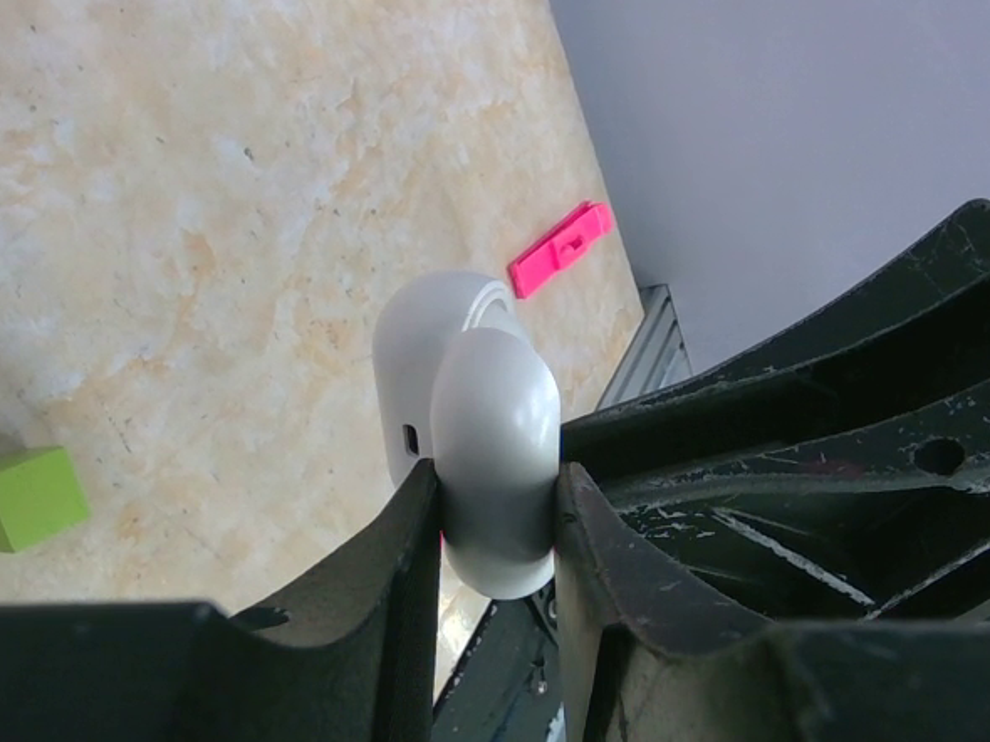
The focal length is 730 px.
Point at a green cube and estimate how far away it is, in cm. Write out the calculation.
Position in the image: (17, 496)
Endpoints: (3, 458), (35, 543)
Span in pixels = √((35 - 3)² + (543 - 458)²) = 91 px
Actual span ≈ 2.8 cm
Depth = focal length × actual span / span in pixels = 730 × 2.8 / 91 = 22.5 cm
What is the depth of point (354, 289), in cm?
38.3
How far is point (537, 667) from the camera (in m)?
0.502
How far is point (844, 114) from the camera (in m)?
0.604
